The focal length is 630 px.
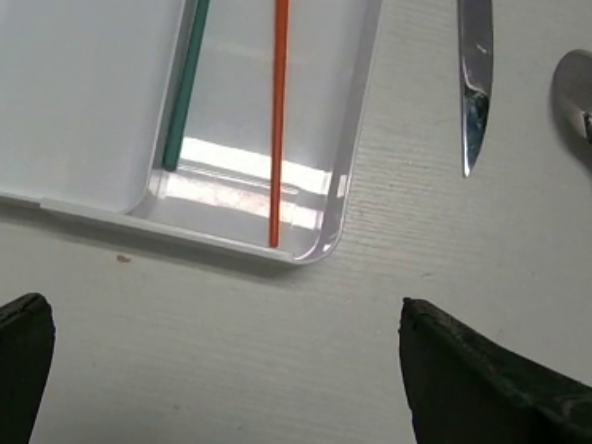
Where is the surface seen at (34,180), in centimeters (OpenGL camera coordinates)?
(-13.3, 2.1, -30.8)

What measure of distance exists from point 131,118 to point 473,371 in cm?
25.7

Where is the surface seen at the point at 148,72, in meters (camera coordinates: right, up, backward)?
(-0.077, 0.078, -0.322)

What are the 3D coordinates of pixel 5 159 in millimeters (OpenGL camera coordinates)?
(-148, 32, -307)

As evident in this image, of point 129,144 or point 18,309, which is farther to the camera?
point 129,144

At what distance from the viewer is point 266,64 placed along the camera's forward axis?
1.088 feet

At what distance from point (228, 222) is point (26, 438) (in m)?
0.198

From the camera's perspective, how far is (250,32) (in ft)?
1.091

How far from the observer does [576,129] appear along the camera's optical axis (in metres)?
0.343

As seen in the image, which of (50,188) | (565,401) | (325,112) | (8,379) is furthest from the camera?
(325,112)

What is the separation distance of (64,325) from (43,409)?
43mm

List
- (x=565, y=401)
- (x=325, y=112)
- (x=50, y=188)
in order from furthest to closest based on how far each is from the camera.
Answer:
(x=325, y=112), (x=50, y=188), (x=565, y=401)

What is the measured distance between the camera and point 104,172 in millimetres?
313

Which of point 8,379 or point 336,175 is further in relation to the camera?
point 336,175

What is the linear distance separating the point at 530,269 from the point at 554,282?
1.4cm

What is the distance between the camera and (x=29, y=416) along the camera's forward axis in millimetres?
130

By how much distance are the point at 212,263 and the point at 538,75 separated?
204 mm

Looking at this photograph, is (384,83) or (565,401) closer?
(565,401)

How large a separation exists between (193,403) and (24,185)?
5.48 inches

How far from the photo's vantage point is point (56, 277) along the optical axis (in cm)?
30.6

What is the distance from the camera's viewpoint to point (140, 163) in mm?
316

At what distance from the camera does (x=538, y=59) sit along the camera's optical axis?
0.353 meters

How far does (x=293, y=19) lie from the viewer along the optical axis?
0.336m
